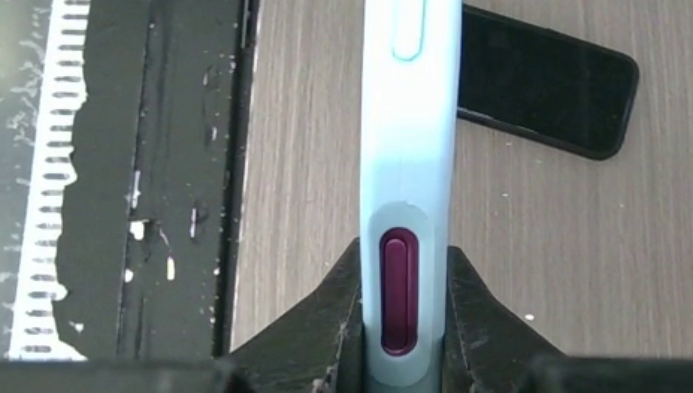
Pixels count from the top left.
The distance from the camera to point [404, 178] comes out to 0.083 m.
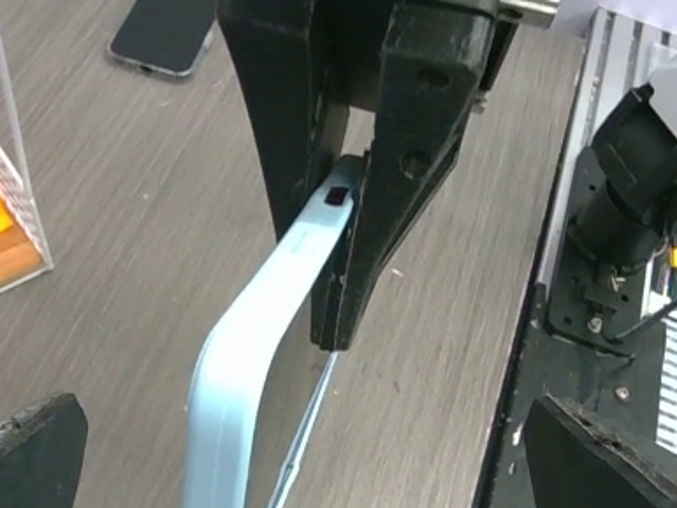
The distance from the camera to point [401, 32] comes out to 0.168 m.
